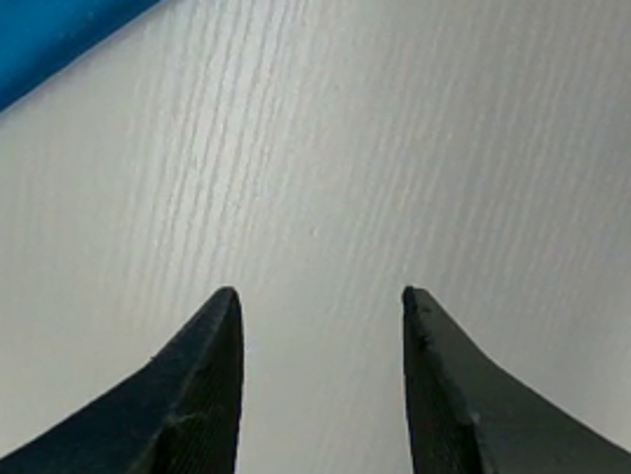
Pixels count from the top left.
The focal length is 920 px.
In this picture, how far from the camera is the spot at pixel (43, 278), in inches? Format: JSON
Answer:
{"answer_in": 12.3}
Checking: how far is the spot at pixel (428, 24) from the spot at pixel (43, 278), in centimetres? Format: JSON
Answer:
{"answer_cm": 15.7}
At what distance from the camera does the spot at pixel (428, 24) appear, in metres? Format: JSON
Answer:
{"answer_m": 0.244}
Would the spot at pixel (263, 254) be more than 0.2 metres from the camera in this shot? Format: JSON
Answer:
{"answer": true}
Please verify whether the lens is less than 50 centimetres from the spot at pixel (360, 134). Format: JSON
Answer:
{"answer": true}
